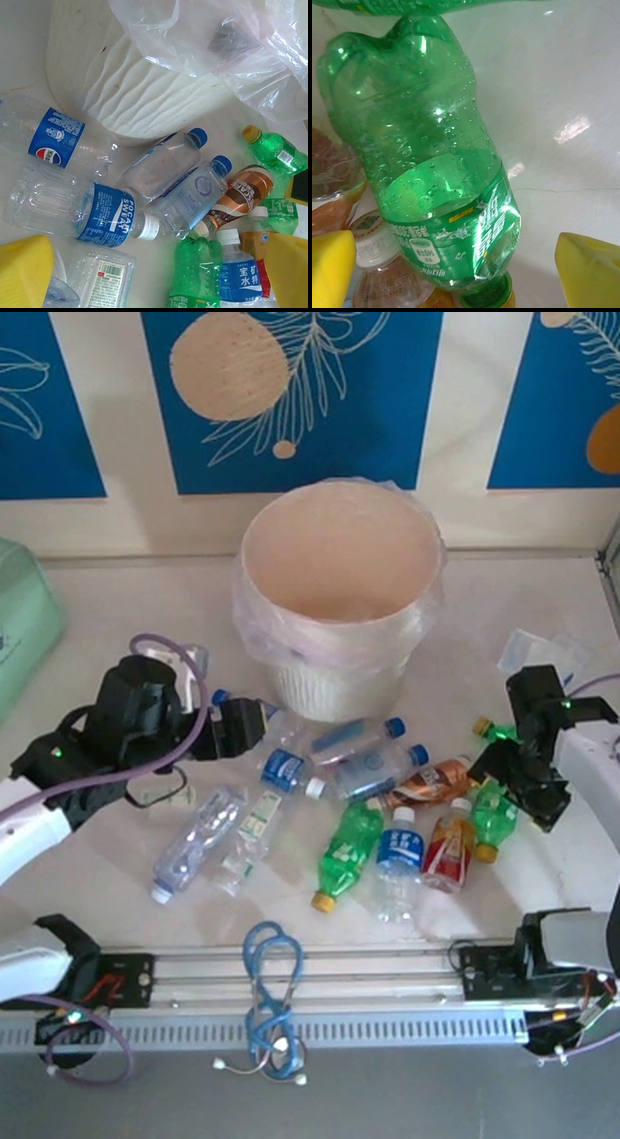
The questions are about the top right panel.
In the gripper's camera frame, the direction toward the green bottle at column 427, row 167 is up.
The lateral correction needed for the green bottle at column 427, row 167 is to the left.
